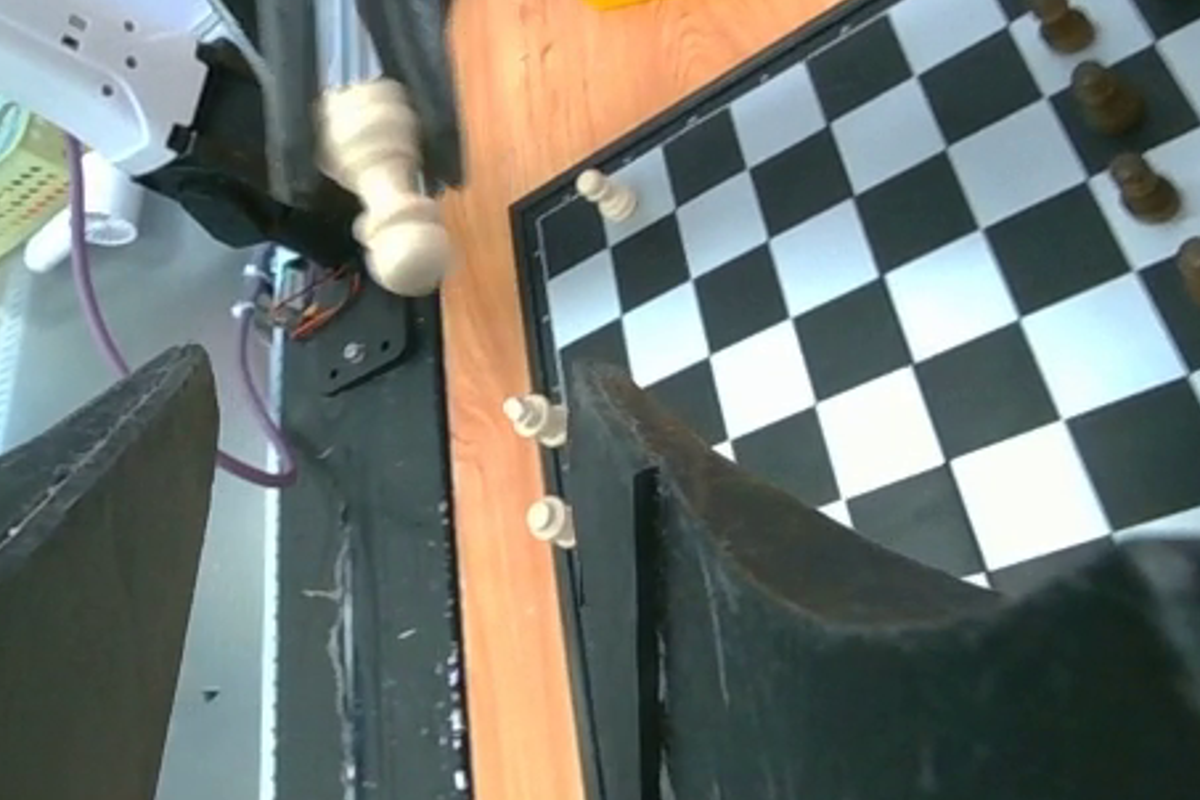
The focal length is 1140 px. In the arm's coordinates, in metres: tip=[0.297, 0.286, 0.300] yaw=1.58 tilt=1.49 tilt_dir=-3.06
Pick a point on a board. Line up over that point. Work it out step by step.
Board: pixel (886, 295)
Where the gripper would land: (1043, 691)
Offset right in the picture ≈ -0.017 m
Offset up in the picture ≈ 0.135 m
Picture right, in the arm's axes = (cos(yaw), sin(yaw)) = (cos(1.58), sin(1.58)) = (-0.009, 1.000)
Picture up, in the arm's axes = (-sin(yaw), cos(yaw)) = (-1.000, -0.009)
Move = offset right * picture right + offset up * picture up = -0.017 * (-0.009, 1.000) + 0.135 * (-1.000, -0.009) = (-0.135, -0.018) m
Target = tip + move = (0.297, 0.286) + (-0.135, -0.018) = (0.162, 0.268) m
Distance to move = sqrt((-0.135)^2 + (-0.018)^2) = 0.136 m
Lined up already (within 0.02 m)? 0.136 >= 0.02, so no
